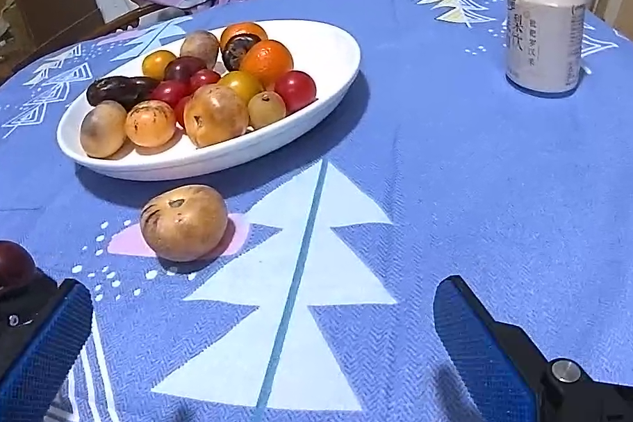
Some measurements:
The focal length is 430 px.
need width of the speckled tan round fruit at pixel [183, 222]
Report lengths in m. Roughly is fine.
0.05 m
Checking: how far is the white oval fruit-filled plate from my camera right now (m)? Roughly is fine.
0.37 m
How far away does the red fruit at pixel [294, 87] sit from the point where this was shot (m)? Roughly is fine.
0.30 m
